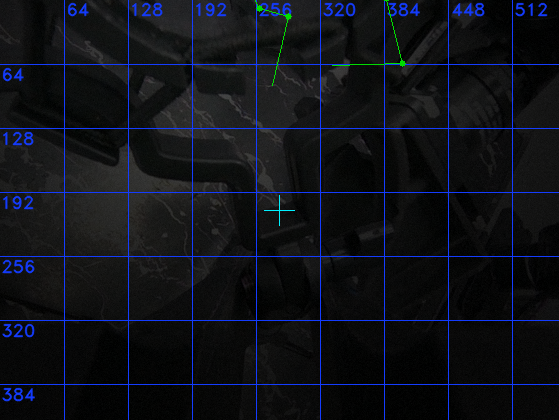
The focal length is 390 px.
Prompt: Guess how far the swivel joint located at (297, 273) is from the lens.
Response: around 10.8 cm

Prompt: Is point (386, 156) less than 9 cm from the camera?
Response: no

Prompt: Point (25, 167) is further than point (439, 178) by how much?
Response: around 16.2 cm

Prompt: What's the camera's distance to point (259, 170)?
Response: around 42.7 cm

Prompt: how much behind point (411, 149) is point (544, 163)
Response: around 51.7 cm

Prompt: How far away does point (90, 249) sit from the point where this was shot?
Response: around 34.0 cm

